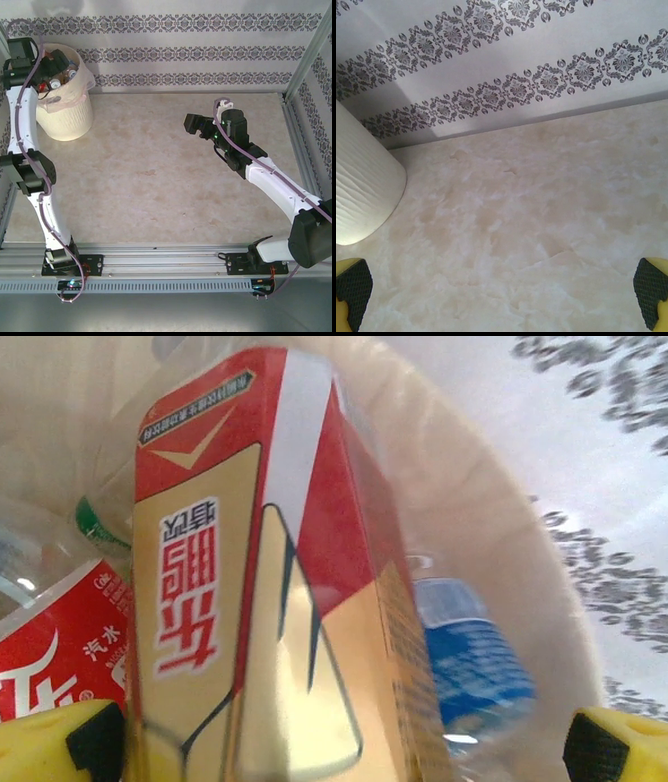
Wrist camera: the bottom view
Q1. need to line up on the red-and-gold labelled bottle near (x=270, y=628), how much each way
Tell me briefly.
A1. About 1.3 cm left and 2.9 cm up.

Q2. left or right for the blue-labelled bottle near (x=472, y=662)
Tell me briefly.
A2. Right, I think.

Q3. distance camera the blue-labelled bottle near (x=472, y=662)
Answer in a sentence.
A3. It's about 12.4 cm away.

